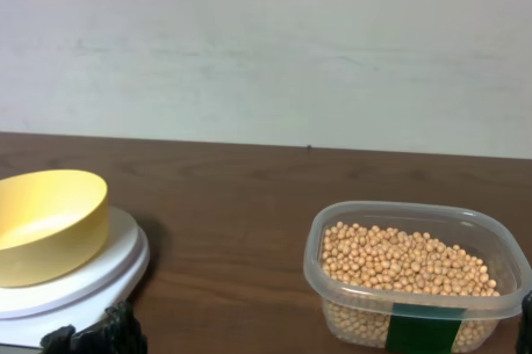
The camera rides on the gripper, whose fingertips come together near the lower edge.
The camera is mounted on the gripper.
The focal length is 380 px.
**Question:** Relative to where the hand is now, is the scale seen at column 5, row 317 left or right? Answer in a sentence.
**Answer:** The side of the gripper that the scale seen at column 5, row 317 is on is the left.

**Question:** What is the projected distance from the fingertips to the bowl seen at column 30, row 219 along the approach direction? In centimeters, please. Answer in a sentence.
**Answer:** The gripper's remaining advance to be level with the bowl seen at column 30, row 219 is 22.4 centimeters.

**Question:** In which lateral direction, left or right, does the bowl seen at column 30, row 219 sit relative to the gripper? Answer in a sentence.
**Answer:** To grasp the bowl seen at column 30, row 219, the jaws have to slide left.

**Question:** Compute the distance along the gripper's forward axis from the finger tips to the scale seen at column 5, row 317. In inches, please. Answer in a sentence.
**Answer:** Measured along the approach axis, the fingertips are short of the scale seen at column 5, row 317 by 5.5 inches.

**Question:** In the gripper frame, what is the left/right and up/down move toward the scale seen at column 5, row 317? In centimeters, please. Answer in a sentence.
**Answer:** To center the scale seen at column 5, row 317 on the tool axis, the gripper moves 23.3 centimeters to the left and 11.5 centimeters down.

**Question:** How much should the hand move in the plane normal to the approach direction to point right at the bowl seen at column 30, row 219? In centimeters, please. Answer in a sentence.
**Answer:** To center the bowl seen at column 30, row 219 on the tool axis, the gripper moves 26.2 centimeters to the left and 7.8 centimeters down.

